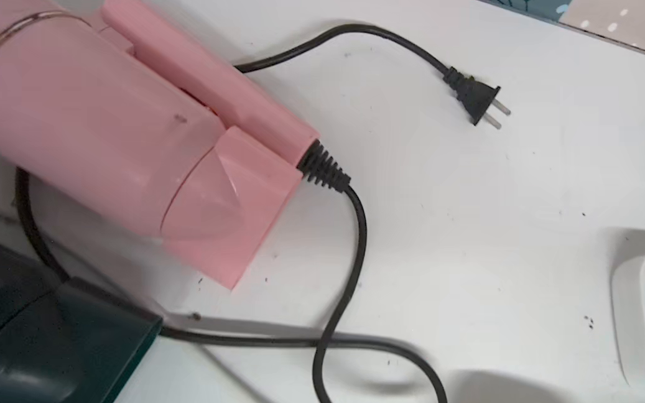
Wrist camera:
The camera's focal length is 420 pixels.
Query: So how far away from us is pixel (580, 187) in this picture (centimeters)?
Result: Its depth is about 29.4 centimeters.
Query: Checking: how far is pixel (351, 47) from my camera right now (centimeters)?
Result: I'd say 30.7 centimeters.
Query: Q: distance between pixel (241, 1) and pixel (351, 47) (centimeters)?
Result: It's about 7.6 centimeters.
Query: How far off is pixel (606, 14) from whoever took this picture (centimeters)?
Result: It's 36.4 centimeters away.
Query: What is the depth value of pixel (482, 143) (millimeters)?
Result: The depth is 295 millimeters.
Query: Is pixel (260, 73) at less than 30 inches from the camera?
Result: yes
